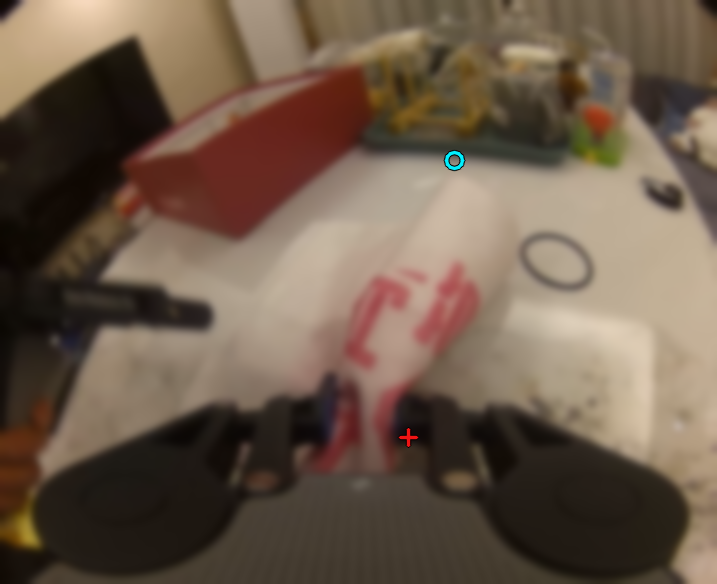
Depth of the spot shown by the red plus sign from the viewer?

approximately 3.8 in

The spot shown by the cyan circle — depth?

approximately 13.4 in

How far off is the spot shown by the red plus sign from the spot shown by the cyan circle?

approximately 13.0 in

